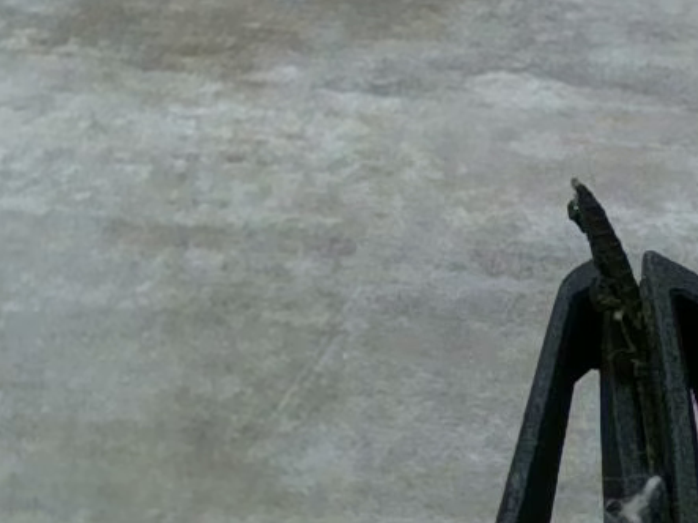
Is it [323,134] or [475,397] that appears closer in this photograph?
[475,397]

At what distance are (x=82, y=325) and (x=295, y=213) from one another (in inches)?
10.18

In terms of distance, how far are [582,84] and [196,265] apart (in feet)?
1.819

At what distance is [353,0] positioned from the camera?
154.8 cm

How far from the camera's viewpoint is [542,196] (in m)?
1.187

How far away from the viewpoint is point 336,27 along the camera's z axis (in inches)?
58.83

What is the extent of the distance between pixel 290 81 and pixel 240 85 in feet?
0.214

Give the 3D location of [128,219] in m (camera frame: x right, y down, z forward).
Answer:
(-0.241, -0.044, 1.238)

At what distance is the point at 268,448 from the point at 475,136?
1.657ft

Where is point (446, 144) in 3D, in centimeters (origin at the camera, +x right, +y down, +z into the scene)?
(12.4, -14.3, 127.6)

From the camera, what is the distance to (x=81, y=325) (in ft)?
3.684

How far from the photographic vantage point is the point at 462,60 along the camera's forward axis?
1.407 metres

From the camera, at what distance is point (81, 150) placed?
1.344 metres

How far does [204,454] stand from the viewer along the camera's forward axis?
97.8cm

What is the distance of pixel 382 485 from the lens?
925 mm

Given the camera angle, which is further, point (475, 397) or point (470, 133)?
point (470, 133)

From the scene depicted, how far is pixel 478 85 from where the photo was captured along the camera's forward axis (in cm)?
136.0

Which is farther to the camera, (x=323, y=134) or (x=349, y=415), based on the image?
(x=323, y=134)

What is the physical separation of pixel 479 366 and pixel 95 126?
62.7cm

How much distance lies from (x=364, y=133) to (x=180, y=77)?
28.4 centimetres

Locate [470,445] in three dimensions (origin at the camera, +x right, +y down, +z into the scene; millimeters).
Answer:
(113, 171, 943)
